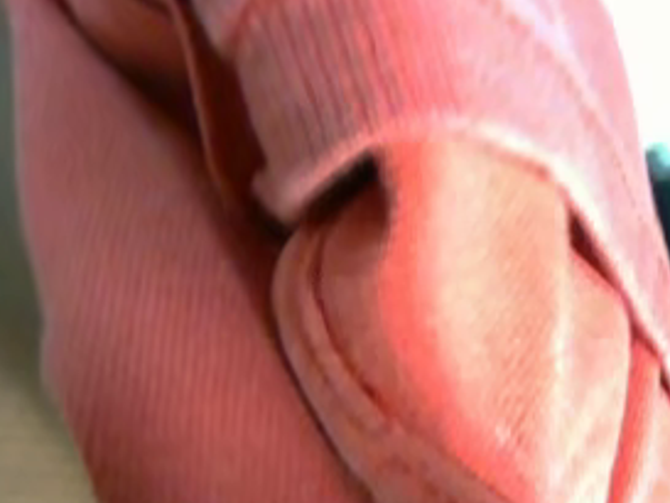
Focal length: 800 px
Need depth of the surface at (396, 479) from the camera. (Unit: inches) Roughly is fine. Its depth is about 3 inches.
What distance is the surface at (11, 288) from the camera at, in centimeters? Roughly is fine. The depth is 32 centimeters.
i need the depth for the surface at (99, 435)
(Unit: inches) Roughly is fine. Somewhere near 3 inches.
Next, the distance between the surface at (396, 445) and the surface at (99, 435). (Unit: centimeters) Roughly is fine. Roughly 3 centimeters in a straight line.
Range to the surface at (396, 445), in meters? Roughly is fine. 0.08 meters, roughly.
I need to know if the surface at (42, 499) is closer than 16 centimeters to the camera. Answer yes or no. no
